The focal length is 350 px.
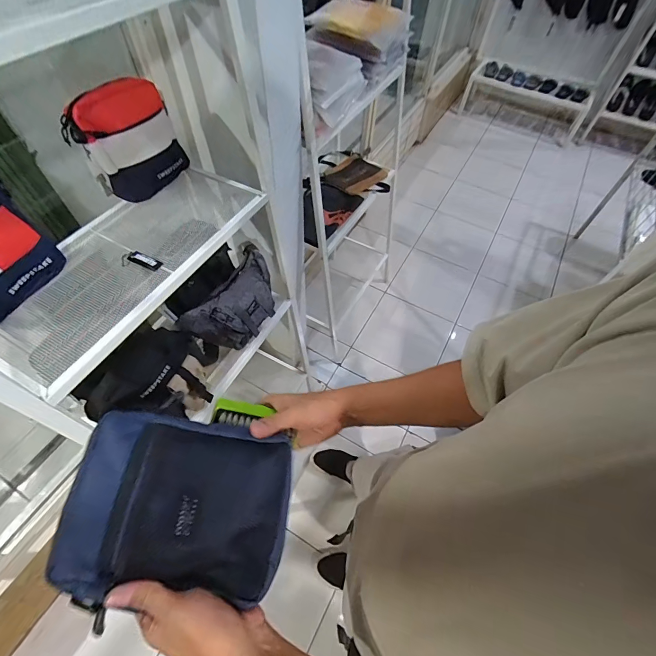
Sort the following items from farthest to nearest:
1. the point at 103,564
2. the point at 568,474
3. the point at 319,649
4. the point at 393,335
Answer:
the point at 393,335 → the point at 319,649 → the point at 103,564 → the point at 568,474

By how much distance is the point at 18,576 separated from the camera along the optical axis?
95.0cm

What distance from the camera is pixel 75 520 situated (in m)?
0.317

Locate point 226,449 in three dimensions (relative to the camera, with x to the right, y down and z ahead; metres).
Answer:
(-0.102, 0.122, 0.349)

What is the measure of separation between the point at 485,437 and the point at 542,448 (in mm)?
77

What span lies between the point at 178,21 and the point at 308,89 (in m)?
0.259

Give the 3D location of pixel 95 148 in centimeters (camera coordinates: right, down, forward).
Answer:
(-41.4, -32.0, 62.1)

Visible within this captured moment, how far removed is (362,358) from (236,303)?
36.85 inches

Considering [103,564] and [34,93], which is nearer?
[103,564]

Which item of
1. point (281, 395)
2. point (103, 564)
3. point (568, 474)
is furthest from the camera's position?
point (281, 395)

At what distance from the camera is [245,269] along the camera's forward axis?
95.1cm

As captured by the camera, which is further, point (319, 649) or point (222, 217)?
point (319, 649)

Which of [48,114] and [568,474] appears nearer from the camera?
[568,474]

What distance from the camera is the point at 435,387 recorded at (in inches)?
17.86

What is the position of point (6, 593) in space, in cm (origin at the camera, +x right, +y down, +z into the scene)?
(-87.7, 72.4, 95.0)

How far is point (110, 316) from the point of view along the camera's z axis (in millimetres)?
765

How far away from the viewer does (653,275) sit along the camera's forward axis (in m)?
0.248

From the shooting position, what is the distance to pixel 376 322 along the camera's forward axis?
1706 millimetres

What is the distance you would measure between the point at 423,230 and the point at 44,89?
6.161ft

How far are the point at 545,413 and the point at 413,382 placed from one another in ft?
0.684

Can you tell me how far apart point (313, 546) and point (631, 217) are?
6.552 feet

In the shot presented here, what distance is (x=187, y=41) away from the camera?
2.089 feet

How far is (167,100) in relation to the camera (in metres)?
0.722
